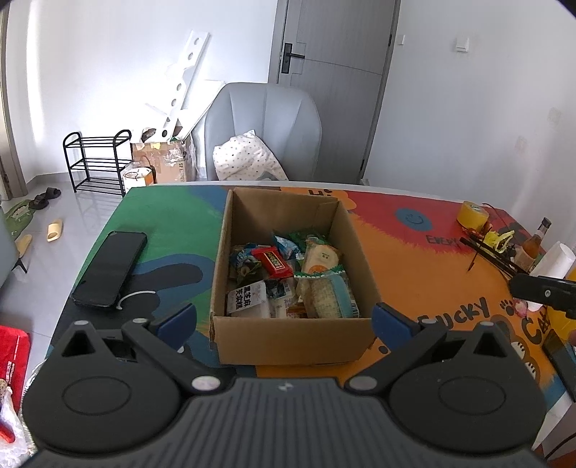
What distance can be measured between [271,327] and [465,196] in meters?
1.209

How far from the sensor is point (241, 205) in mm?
366

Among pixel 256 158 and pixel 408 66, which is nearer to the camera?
pixel 256 158

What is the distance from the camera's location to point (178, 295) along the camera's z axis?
33.3cm

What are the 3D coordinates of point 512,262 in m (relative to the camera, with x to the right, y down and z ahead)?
(0.555, 0.050, 0.474)

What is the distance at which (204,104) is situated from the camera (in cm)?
167.8

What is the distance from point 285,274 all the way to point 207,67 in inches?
72.61

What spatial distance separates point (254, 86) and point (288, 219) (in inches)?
35.01

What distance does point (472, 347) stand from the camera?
0.066 meters

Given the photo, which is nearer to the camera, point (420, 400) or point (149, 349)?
point (420, 400)

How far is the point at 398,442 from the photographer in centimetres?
3.8

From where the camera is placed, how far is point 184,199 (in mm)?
513

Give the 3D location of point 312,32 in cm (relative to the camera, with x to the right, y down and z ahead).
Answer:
(19.2, -146.2, 144.7)

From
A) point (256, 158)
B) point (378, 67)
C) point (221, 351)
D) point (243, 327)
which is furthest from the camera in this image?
point (378, 67)

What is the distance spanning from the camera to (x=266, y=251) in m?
0.347

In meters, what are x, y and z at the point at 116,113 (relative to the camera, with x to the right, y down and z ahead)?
(-1.309, -0.998, 1.611)

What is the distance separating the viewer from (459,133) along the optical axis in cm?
102.1

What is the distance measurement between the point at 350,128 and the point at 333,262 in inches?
76.04

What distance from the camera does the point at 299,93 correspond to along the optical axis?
3.304 feet

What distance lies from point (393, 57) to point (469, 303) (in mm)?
1934

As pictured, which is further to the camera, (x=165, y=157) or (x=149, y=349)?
(x=165, y=157)

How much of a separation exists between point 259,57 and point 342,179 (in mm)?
1214

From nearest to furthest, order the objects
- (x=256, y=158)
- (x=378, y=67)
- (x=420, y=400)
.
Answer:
1. (x=420, y=400)
2. (x=256, y=158)
3. (x=378, y=67)
